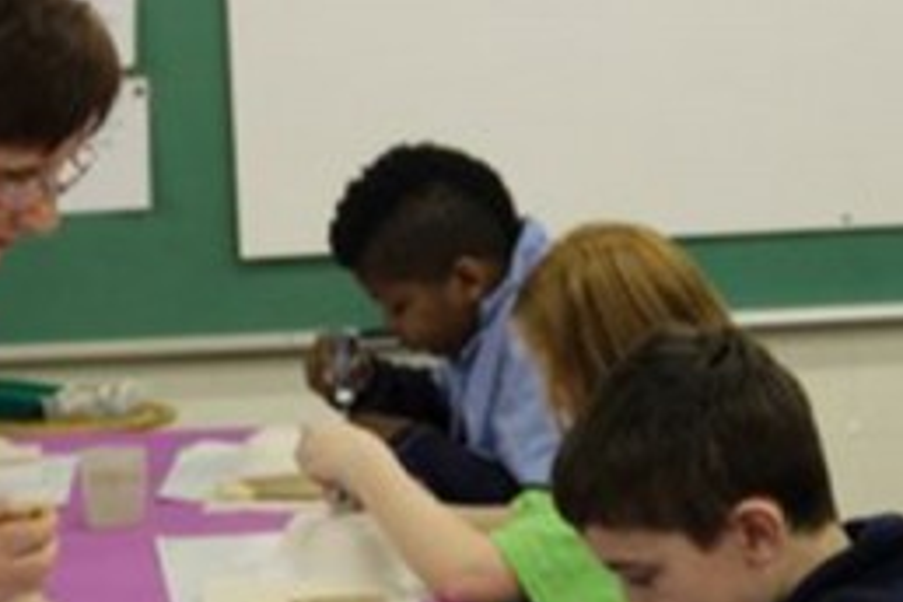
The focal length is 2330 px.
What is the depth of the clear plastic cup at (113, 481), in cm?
318.8
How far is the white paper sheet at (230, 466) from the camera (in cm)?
355.9
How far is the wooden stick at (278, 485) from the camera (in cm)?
338.5
